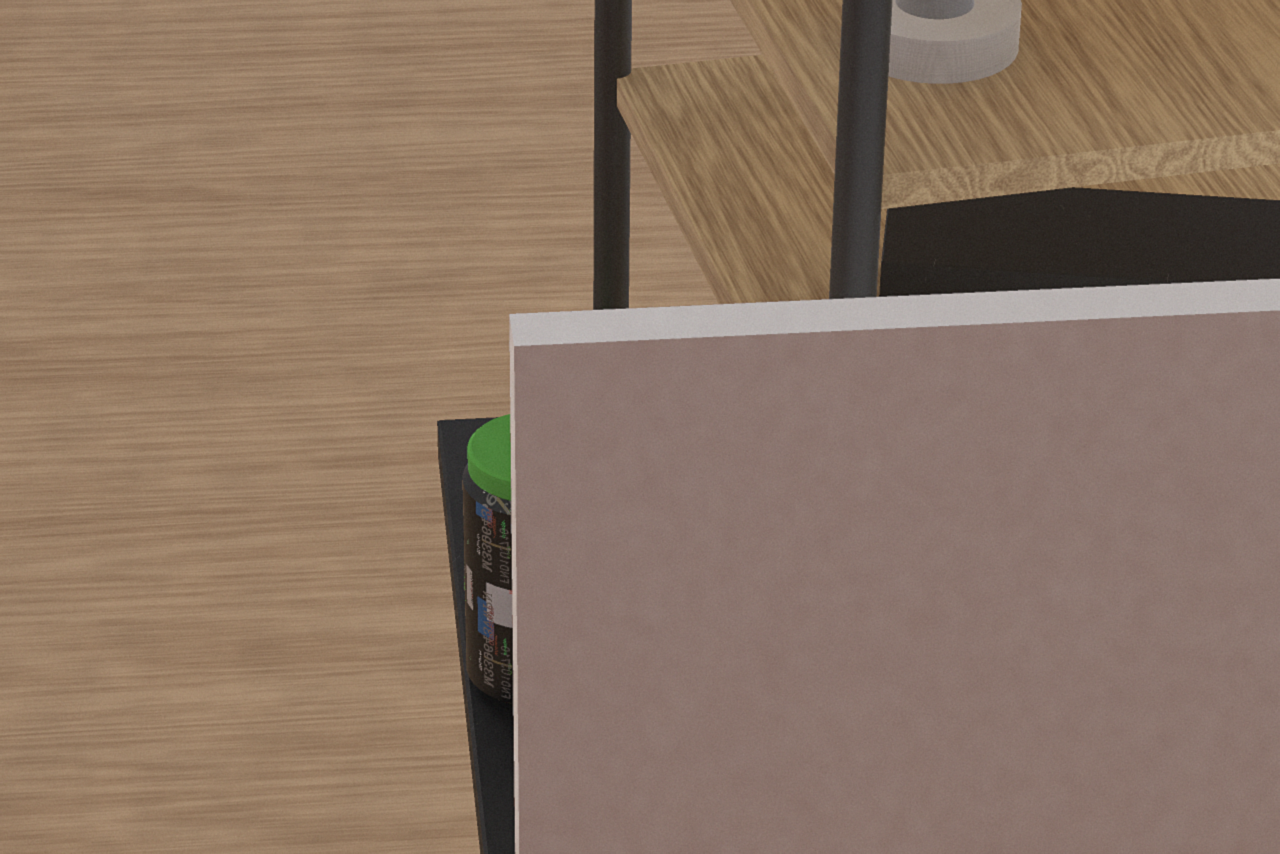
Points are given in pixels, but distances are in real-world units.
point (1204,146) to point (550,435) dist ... 0.35 metres
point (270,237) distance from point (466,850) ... 1.00 metres
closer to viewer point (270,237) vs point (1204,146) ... point (1204,146)
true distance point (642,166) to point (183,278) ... 0.52 metres
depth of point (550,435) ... 1.18 metres
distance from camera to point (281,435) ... 3.35 metres
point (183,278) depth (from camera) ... 3.59 metres
